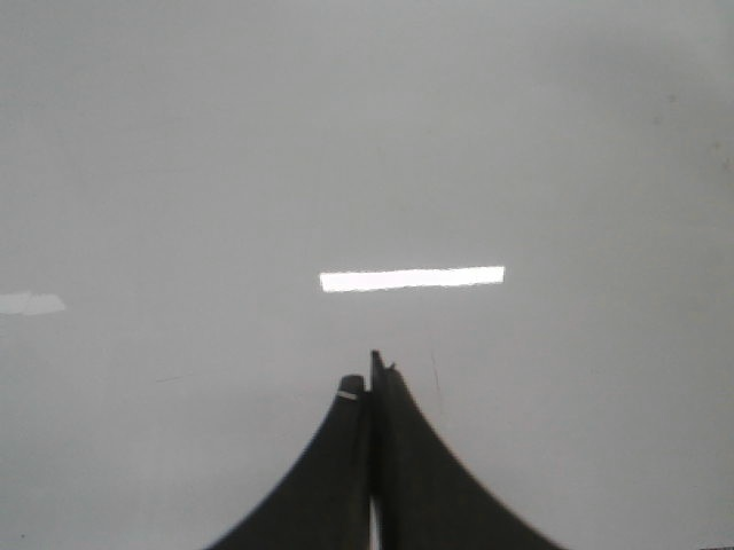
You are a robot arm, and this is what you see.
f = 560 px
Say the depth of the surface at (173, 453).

about 36.1 centimetres

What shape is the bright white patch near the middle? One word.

Rectangle

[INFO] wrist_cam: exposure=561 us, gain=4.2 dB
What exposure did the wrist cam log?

The logged exposure was 561 us.

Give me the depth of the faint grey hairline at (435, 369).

about 36.5 centimetres

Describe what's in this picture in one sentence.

Dark gripper fingers point up from the bottom edge over a plain light grey surface with a bright white strip and a few faint marks.

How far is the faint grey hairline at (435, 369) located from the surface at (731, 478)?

about 19.5 centimetres

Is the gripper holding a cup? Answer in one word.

No

